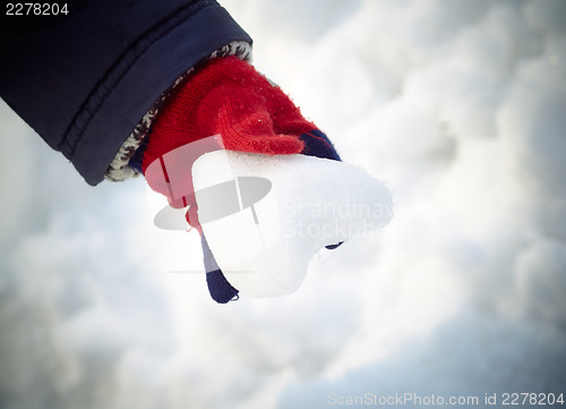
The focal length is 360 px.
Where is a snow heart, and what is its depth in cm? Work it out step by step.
Position in the image: (281, 214)
Endpoints: (202, 223), (389, 201)
Span in the image = sqrt((389 - 202)**2 + (223 - 201)**2) = 188 px
Actual span ~ 10.4 cm
Distance from the camera = focal length * actual span / span in the image = 360 * 10.4 / 188 = 19.9 cm
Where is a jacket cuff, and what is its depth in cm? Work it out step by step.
Position in the image: (146, 121)
Endpoints: (104, 178), (234, 41)
Span in the image = sqrt((234 - 104)**2 + (178 - 41)**2) = 189 px
Actual span ~ 12.9 cm
Distance from the camera = focal length * actual span / span in the image = 360 * 12.9 / 189 = 24.6 cm
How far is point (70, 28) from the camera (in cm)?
22.1
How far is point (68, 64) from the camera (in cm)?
22.3
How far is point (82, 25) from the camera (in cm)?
22.1
